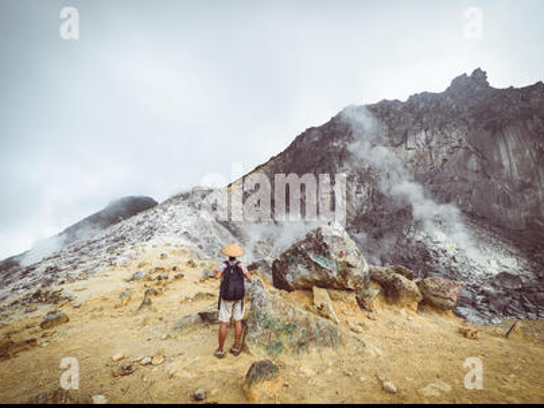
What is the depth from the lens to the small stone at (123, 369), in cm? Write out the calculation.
Opposite edges: (112, 372), (135, 367)
Real size across the line of sight ≈ 37.8 cm
Size in the image = √((135 - 112)² + (372 - 367)²) = 24 px
Focal length ≈ 230 px
Distance = focal length · real size / size in the image = 230 · 37.8 / 24 = 362.2 cm
